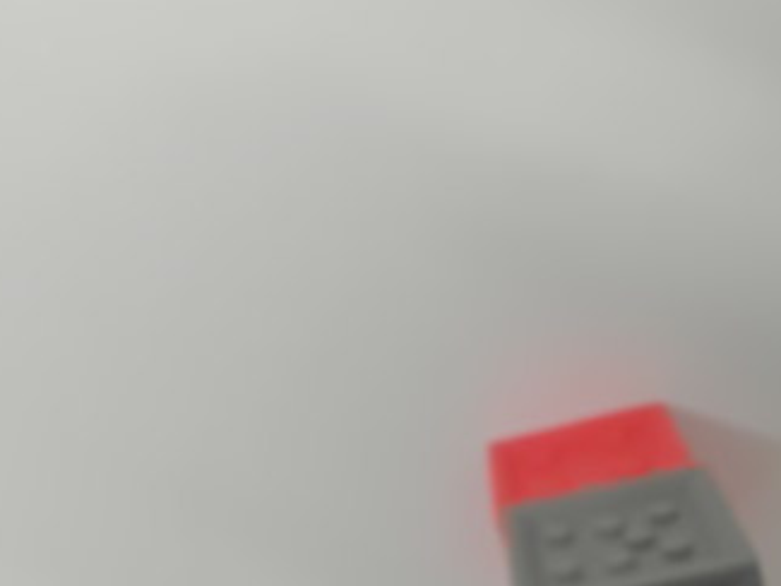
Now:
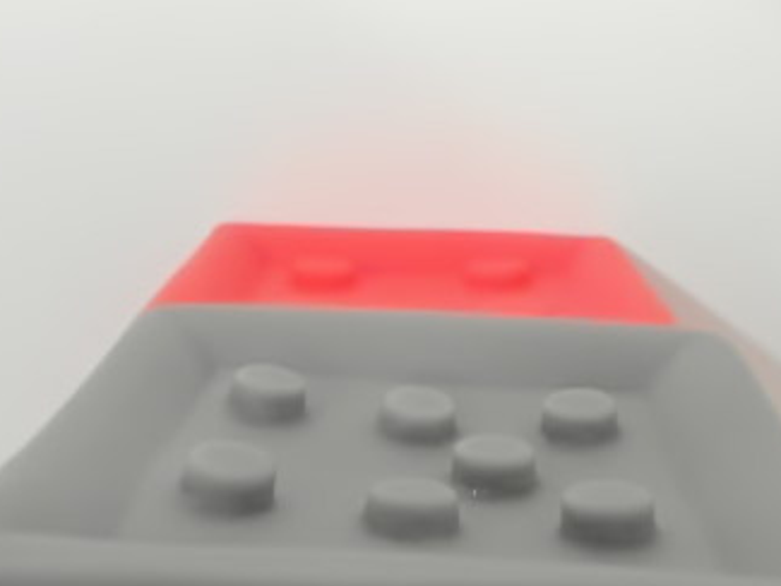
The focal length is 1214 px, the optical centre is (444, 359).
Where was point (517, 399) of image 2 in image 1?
[638, 511]
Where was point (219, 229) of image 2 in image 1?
[490, 447]
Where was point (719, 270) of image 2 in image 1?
[710, 400]
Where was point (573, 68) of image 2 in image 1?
[620, 338]
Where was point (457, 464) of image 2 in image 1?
[627, 542]
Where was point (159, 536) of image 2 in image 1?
[559, 585]
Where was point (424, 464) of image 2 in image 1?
[617, 544]
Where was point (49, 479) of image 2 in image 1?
[522, 577]
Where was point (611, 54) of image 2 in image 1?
[634, 328]
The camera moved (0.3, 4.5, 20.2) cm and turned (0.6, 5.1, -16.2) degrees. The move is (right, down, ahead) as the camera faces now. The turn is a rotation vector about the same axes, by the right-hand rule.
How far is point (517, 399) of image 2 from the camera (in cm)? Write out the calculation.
Same point in image 1: (638, 511)
Lens distortion: small
Corrected for the turn = (638, 511) rotated by (-0.6, -5.1, 16.2) degrees = (479, 555)
Disparity in y = 555 − 399 = 156 px
Pixels from centre = 555 − 359 = 196 px
Depth = (focal length × move down − pixels from centre × move ahead) / disparity = (1214 × 4.5 − 196 × 20.2) / 156 = (5463 − 3959.2) / 156 = 1503.8 / 156 = 9.6 cm
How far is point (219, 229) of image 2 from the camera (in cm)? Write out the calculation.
Same point in image 1: (490, 447)
Lens distortion: small
Corrected for the turn = (490, 447) rotated by (-0.6, -5.1, 16.2) degrees = (355, 454)
Disparity in y = 454 − 229 = 225 px
Pixels from centre = 454 − 359 = 95 px
Depth = (focal length × move down − pixels from centre × move ahead) / disparity = (1214 × 4.5 − 95 × 20.2) / 225 = (5463 − 1919) / 225 = 3544 / 225 = 15.8 cm
